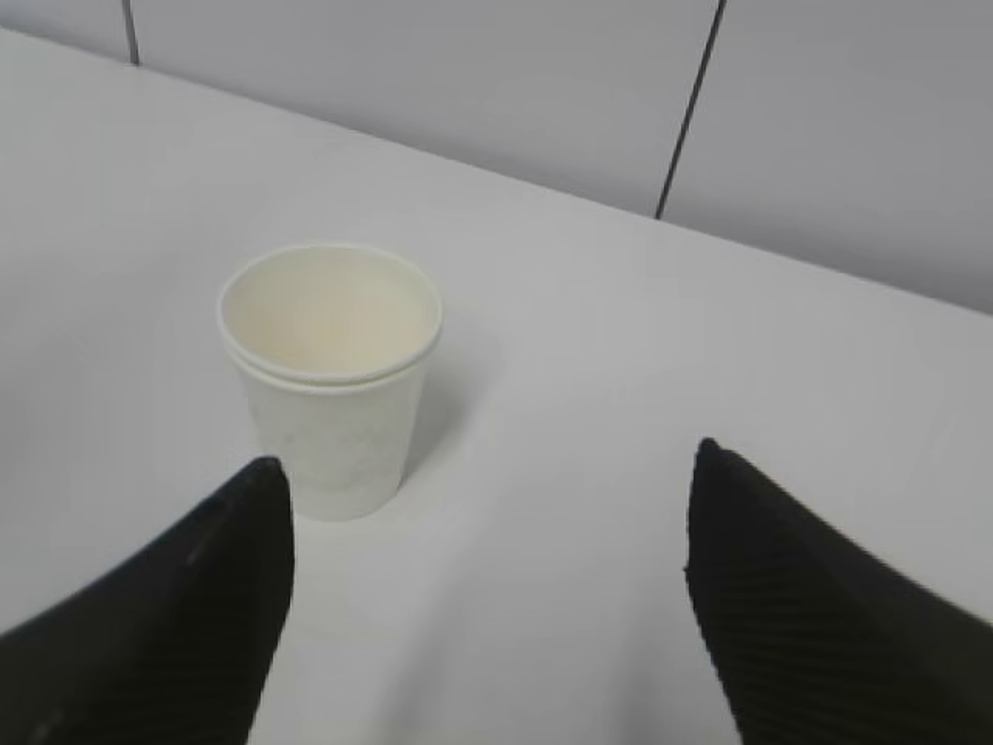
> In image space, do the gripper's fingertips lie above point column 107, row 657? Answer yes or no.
yes
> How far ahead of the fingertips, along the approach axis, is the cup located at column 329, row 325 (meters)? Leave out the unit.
0.167
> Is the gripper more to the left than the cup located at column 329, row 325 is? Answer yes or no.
no
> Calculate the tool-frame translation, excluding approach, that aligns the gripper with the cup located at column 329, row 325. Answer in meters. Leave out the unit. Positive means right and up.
[-0.059, -0.039]
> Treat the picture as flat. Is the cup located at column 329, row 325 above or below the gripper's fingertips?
above
